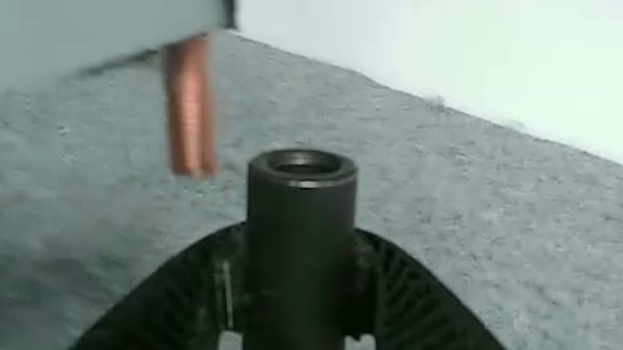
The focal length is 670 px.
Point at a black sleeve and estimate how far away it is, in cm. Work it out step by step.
Location: (301, 206)
Edge pixels: (244, 258), (357, 267)
Apparent size = sqrt((357 - 244)^2 + (267 - 258)^2) = 113 px
Real size ≈ 2.0 cm
Distance = focal length * real size / apparent size = 670 * 2.0 / 113 = 11.9 cm
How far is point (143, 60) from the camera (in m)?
0.535
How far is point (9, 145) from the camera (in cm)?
40.7
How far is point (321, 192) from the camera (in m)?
0.109
